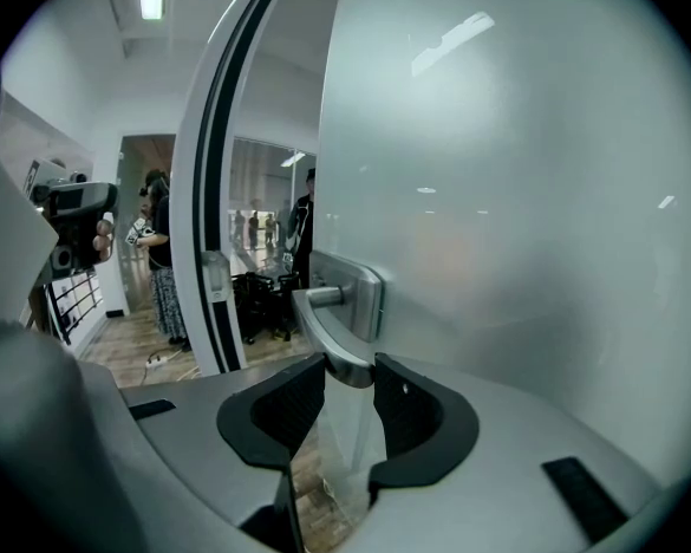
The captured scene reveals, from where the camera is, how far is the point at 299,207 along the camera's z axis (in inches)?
67.90

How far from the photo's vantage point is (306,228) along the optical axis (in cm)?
170.4

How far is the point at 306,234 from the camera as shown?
172.7 cm

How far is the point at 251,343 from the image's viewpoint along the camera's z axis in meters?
1.510

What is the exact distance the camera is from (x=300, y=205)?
173.1 centimetres

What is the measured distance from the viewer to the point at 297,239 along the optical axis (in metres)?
1.774

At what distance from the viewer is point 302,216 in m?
1.715
